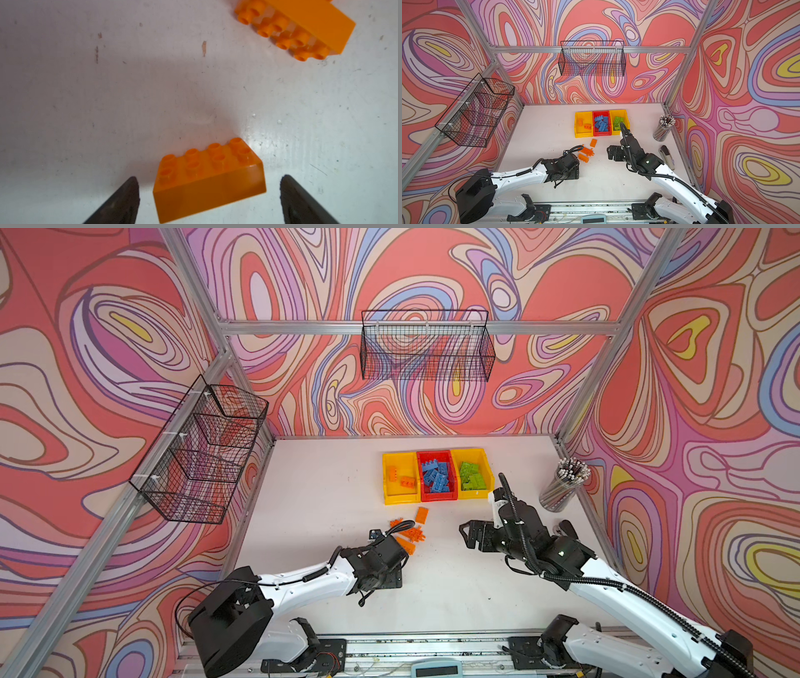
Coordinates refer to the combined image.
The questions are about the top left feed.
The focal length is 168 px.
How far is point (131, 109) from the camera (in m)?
0.11
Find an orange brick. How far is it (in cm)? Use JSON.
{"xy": [209, 194], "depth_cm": 9.5}
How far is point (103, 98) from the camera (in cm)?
11.0
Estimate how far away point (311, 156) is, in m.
0.14
